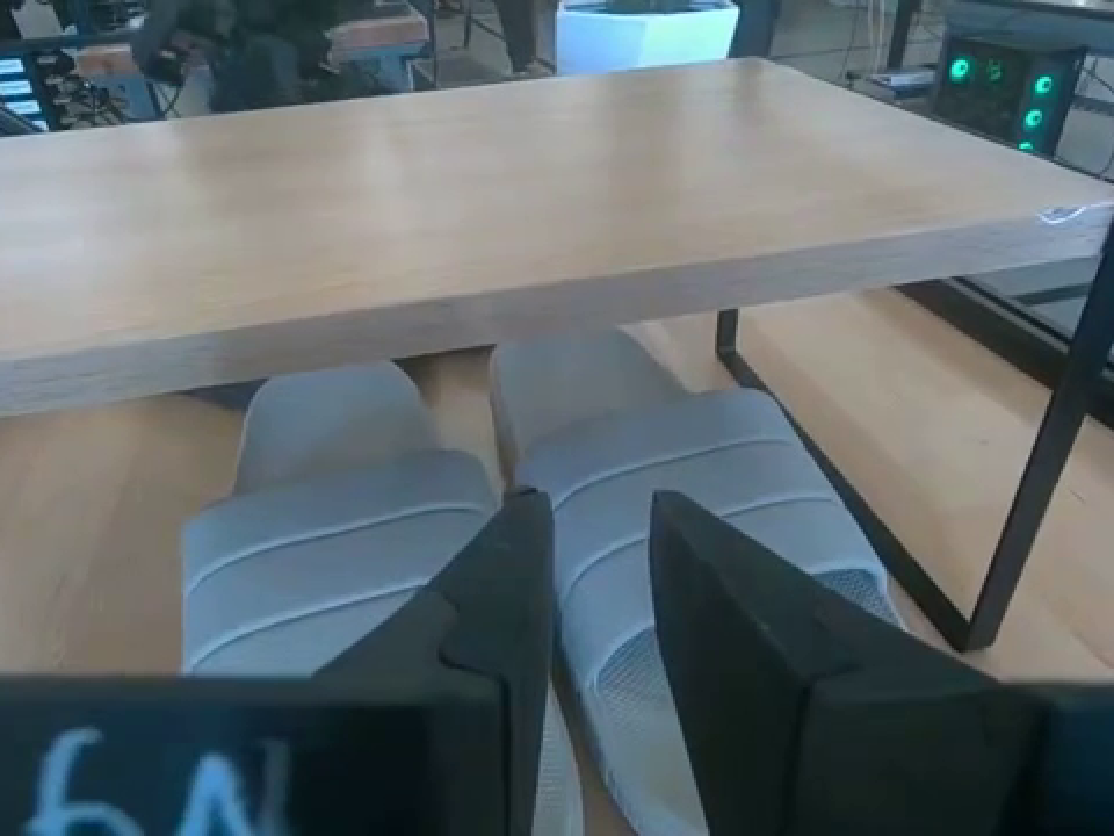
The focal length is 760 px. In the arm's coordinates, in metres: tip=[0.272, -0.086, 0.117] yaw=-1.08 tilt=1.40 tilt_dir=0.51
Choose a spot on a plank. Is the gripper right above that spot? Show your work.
Plank: at (52, 270)
Spot straight below the gripper: below the picture
Error right in the picture ≈ -0.115 m
Error up in the picture ≈ 0.072 m
Picture right, in the arm's axes = (cos(yaw), sin(yaw)) = (cos(-1.08), sin(-1.08)) = (0.471, -0.882)
Picture up, in the arm's axes = (-sin(yaw), cos(yaw)) = (0.882, 0.471)
Move = error right · picture right + error up · picture up = -0.115 · (0.471, -0.882) + 0.072 · (0.882, 0.471) = (0.009, 0.135) m
Goal = tip + move = (0.272, -0.086) + (0.009, 0.135) = (0.281, 0.049) m
Length of the move = √(0.009² + 0.135²) = 0.135 m
Lined up (within 0.02 m)? 0.135 ≥ 0.02, so no
